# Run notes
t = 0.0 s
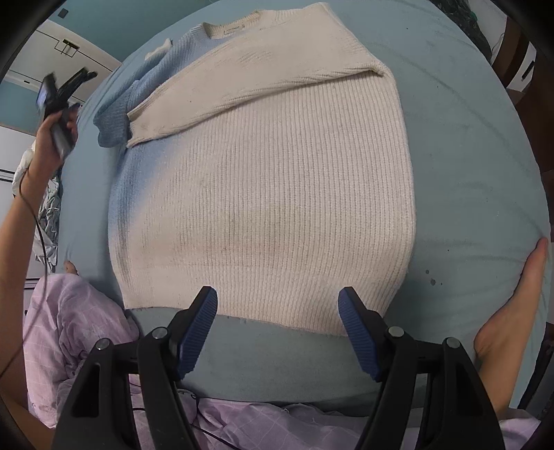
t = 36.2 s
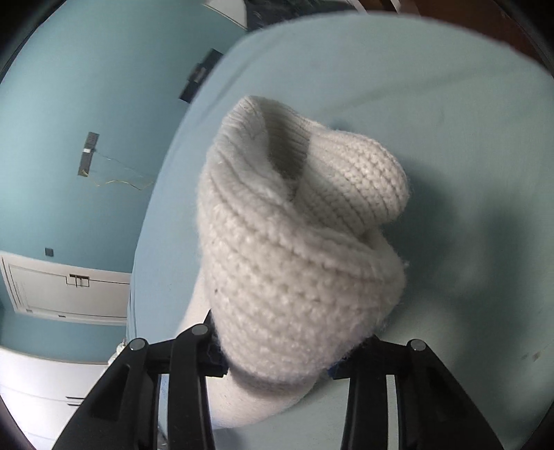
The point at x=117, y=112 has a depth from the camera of 45 inches.
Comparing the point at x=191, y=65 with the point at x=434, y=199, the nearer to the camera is the point at x=434, y=199.
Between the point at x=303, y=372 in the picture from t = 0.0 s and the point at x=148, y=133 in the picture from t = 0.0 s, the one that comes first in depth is the point at x=303, y=372 in the picture from t = 0.0 s.
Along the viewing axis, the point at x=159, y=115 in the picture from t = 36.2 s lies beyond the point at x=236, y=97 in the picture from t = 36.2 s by 37 inches.
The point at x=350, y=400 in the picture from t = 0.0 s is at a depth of 9 inches.
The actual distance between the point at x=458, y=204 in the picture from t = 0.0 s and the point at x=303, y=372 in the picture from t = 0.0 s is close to 12 inches.
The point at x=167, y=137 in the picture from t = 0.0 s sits 12 inches from the camera.
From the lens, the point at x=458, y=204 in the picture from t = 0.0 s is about 8 inches away.
